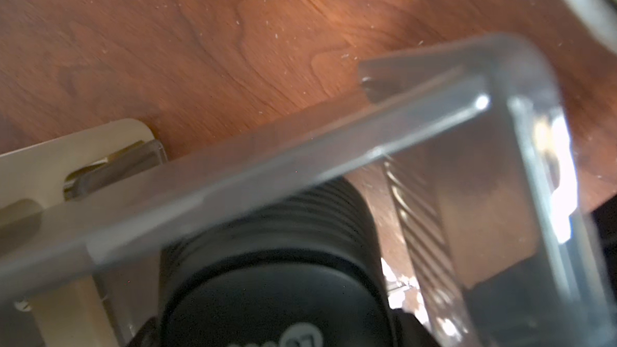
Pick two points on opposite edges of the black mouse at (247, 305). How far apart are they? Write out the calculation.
Actual size: about 5.3 cm
Edge pixels: (162, 307), (388, 304)
Size in the image = sqrt((388 - 162)^2 + (307 - 304)^2) = 226 px
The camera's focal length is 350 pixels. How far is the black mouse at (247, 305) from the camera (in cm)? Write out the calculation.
Depth = focal length * actual size / size in the image = 350 * 5.3 / 226 = 8.2 cm
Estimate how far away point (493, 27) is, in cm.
17.2
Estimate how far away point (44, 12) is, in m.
0.183
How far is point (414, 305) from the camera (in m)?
0.196
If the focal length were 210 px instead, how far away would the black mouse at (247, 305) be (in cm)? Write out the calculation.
Depth = focal length * actual size / size in the image = 210 * 5.3 / 226 = 4.9 cm
